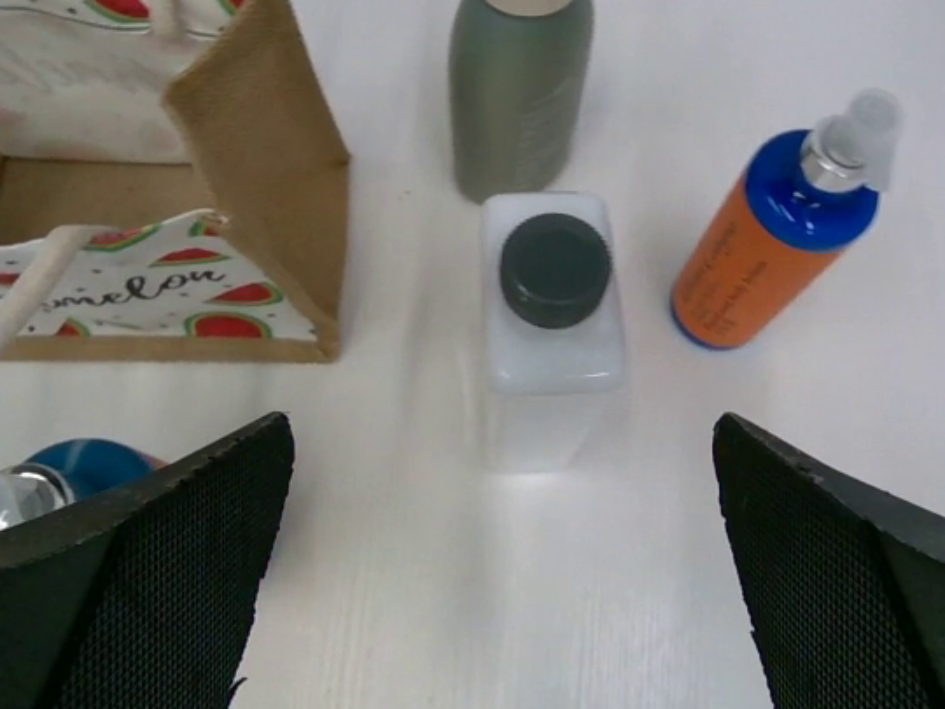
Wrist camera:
[request] How much is the width of the white squarish bottle at 553,315, in m?
[reply] ~0.045 meters
[request] Estimate how far from the lens the orange bottle at 776,245 is. Report lengths in m.
[reply] ~0.288 meters
[request] Quick one: the grey-green pump bottle at 518,62 or the white squarish bottle at 553,315, which is farther out from the camera?
[reply] The grey-green pump bottle
